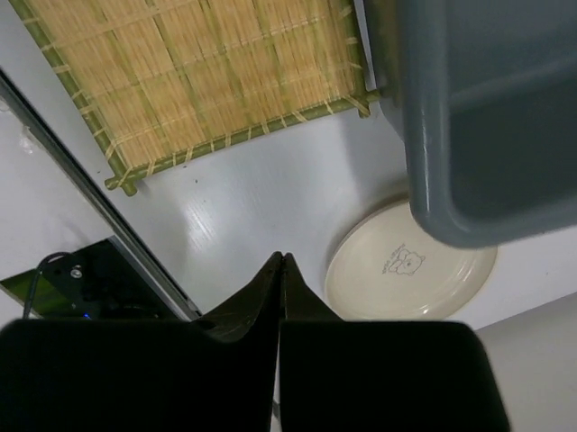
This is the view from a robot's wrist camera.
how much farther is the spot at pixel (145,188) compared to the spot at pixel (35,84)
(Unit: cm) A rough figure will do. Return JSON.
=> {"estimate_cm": 6}
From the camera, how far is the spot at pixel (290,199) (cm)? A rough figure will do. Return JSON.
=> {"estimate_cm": 34}
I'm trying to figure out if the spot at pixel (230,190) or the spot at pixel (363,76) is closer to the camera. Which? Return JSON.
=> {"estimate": "spot at pixel (363,76)"}
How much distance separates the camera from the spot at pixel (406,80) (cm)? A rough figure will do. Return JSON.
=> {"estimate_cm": 16}
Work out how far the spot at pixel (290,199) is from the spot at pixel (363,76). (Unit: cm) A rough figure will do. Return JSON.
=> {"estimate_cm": 13}
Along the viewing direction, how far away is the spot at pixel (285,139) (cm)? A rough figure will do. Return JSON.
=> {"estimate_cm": 31}
